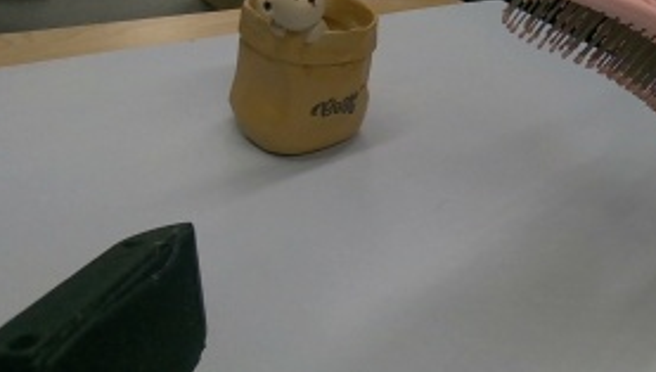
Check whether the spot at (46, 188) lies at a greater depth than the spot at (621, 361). yes
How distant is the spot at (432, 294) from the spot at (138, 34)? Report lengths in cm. 35.7 centimeters
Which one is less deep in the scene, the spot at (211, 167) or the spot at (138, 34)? the spot at (211, 167)
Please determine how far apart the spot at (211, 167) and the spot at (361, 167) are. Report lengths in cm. 8.7 centimeters
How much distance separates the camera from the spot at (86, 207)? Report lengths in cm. 26.8 centimeters
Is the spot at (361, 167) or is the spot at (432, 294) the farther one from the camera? the spot at (361, 167)
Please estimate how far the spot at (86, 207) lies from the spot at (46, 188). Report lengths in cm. 2.6 centimeters
